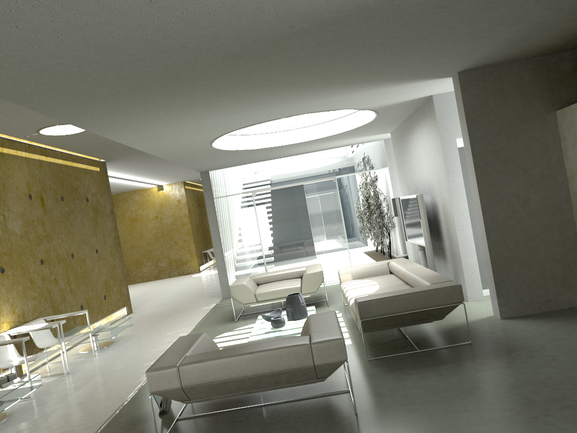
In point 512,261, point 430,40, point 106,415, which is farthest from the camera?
point 512,261

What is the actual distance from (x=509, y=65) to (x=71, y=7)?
454 centimetres

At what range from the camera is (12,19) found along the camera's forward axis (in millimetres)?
2463

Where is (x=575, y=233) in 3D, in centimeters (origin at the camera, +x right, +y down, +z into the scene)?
(308, 18, 535)

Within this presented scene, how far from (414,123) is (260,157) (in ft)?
10.7

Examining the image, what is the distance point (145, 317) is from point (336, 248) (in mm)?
4070

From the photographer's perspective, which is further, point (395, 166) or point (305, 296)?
point (395, 166)

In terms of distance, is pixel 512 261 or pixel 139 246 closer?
pixel 512 261

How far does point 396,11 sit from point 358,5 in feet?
1.17

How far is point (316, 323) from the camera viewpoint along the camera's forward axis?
418 cm

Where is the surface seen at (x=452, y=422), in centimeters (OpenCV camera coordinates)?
(107, 134, 325)

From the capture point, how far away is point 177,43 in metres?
3.15

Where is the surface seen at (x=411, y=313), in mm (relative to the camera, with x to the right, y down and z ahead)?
(1185, 936, 4811)

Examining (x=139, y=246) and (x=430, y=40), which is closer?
(x=430, y=40)

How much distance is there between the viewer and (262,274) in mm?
8509

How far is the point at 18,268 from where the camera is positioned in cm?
694

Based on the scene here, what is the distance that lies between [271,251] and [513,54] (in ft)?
21.3

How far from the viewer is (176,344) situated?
433 centimetres

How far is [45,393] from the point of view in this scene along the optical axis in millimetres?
5653

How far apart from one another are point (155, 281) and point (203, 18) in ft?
51.7

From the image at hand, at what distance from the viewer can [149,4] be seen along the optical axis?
256 cm

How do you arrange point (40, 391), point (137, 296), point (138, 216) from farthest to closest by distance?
point (138, 216)
point (137, 296)
point (40, 391)

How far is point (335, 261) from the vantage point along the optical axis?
1041cm
